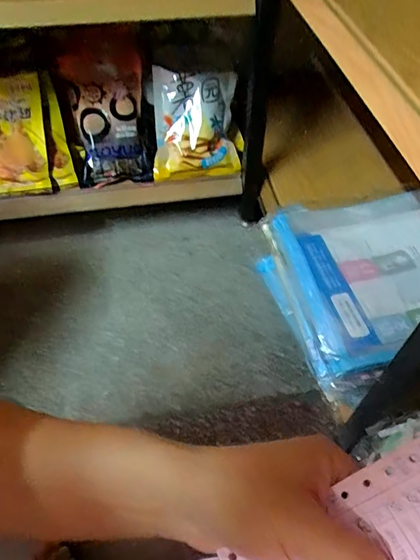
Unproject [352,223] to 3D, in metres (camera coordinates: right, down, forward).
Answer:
(0.207, -0.082, 0.634)

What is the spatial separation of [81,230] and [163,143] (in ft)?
0.776

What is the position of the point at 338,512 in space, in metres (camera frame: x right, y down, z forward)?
(0.060, 0.109, 0.205)

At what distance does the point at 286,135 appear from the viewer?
0.854 meters

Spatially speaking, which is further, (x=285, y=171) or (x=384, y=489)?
(x=285, y=171)

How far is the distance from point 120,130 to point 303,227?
1.422 ft

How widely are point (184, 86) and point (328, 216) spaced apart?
0.409 meters

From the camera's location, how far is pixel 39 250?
34.05 inches

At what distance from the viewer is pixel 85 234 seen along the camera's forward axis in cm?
87.1

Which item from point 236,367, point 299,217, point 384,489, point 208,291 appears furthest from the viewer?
point 208,291

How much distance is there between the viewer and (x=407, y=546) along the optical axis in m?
0.193

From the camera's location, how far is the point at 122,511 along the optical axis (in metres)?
0.213

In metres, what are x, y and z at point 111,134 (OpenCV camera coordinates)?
(-0.185, -0.274, 0.822)

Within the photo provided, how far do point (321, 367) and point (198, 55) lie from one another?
0.603 m

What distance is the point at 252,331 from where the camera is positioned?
785 millimetres

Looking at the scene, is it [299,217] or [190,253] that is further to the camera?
[190,253]

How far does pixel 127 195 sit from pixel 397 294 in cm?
51.9

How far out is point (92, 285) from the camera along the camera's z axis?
82.9 cm

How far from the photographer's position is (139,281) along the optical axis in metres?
0.832

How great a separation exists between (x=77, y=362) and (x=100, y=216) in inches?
11.14

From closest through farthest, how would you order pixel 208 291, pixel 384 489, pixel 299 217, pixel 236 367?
pixel 384 489, pixel 299 217, pixel 236 367, pixel 208 291

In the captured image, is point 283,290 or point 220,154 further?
point 220,154

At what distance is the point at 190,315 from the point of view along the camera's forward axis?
803mm
